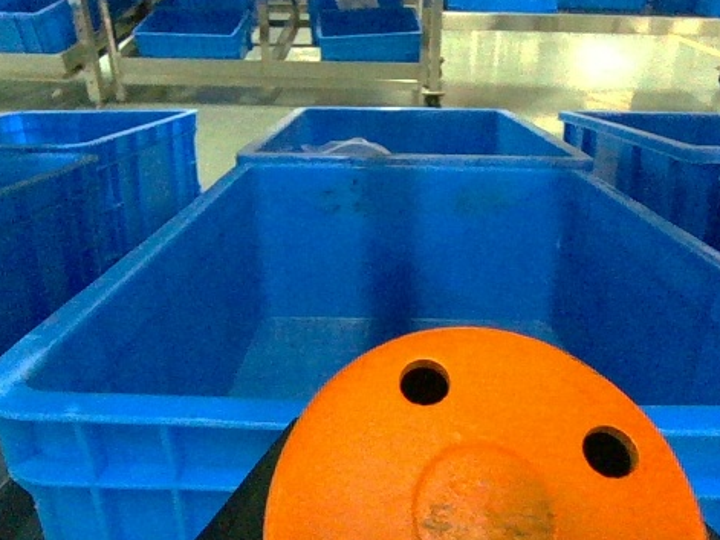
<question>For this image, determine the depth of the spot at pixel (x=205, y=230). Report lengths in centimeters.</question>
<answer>42.6 cm</answer>
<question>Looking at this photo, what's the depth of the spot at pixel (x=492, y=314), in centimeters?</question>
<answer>61.7 cm</answer>
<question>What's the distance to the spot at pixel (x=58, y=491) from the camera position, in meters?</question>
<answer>0.203 m</answer>
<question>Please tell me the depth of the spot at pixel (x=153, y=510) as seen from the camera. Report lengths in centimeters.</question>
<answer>20.0 cm</answer>
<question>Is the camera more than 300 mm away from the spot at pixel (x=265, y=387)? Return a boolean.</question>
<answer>true</answer>
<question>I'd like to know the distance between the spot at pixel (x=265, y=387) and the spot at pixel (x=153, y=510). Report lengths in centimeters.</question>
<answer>30.8 cm</answer>
